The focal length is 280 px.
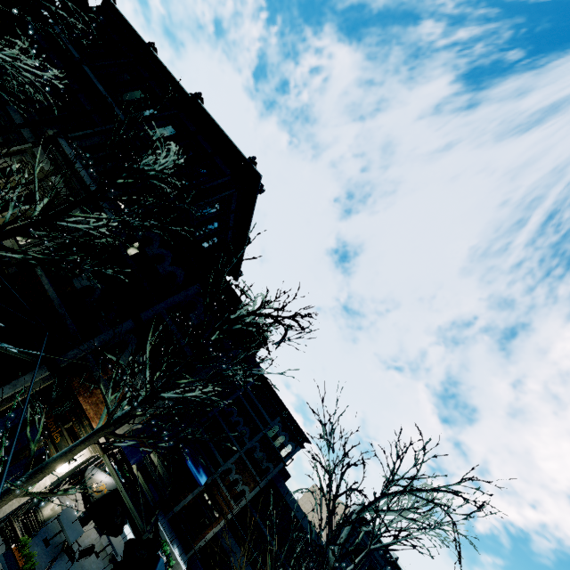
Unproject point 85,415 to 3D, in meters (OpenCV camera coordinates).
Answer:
(-6.32, 4.15, 9.05)

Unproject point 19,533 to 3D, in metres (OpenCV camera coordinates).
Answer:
(-7.18, 6.70, 7.70)

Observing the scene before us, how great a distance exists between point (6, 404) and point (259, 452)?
2004 centimetres

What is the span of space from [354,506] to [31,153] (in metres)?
35.6

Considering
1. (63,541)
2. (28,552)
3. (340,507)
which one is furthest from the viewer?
(340,507)

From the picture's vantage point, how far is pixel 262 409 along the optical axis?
85.2 feet

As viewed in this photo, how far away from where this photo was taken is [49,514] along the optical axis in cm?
943

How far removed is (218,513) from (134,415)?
71.6 feet

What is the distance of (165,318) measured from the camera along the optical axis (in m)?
11.0

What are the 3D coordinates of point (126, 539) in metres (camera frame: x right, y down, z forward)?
(-8.51, 13.61, 15.26)

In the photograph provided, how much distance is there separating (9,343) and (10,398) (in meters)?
1.90

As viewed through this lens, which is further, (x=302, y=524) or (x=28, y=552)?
(x=302, y=524)

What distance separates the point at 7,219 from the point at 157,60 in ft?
45.1

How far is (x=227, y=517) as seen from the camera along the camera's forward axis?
72.0 ft

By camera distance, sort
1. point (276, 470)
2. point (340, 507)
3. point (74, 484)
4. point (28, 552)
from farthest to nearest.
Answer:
point (340, 507)
point (276, 470)
point (74, 484)
point (28, 552)

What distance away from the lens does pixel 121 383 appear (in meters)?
8.02

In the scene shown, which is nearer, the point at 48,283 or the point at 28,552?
the point at 28,552

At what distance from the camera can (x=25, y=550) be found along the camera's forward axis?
7492mm

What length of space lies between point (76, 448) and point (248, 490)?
69.8 feet

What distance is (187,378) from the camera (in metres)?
9.43

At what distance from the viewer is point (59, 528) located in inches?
433

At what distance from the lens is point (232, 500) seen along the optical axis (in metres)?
22.6

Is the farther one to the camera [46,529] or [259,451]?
[259,451]
